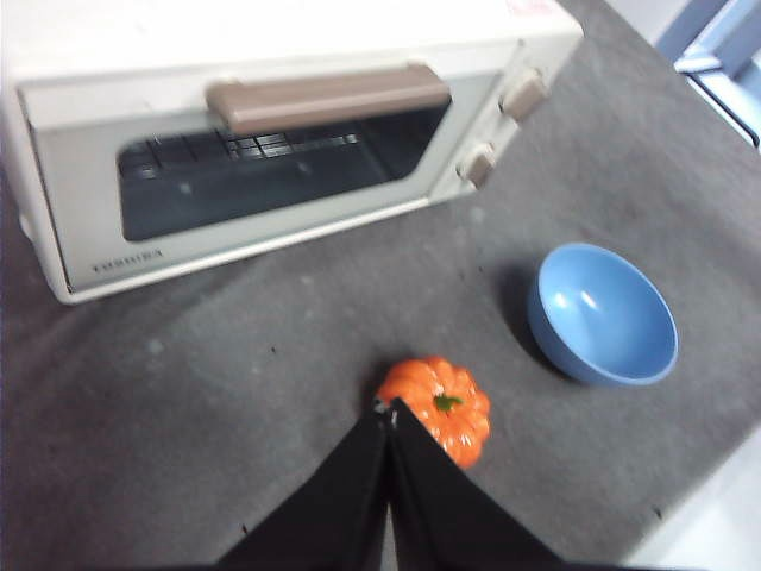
Q: Robot self-check: advance 0.88 m in gripper direction; still short of the blue bowl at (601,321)?
[A] Yes
[B] No
A: B
Q: Figure out whether the pumpkin lies left or right of the hand.
[A] right
[B] left
A: A
Q: I'd like to know the vertical offset, gripper frame, from my fingers' line to the beige handle.
[A] 0.063 m down
[B] 0.063 m up
A: B
Q: By how much should the gripper move forward to bring its tips level with the beige handle?
[A] 0.059 m
[B] 0.097 m
[C] 0.161 m
A: C
Q: 0.1 m forward along the gripper axis — would that still leave it short of the pumpkin?
[A] Yes
[B] No
A: A
Q: To grab the beige handle, do I steer left or right?
[A] left
[B] right
A: A
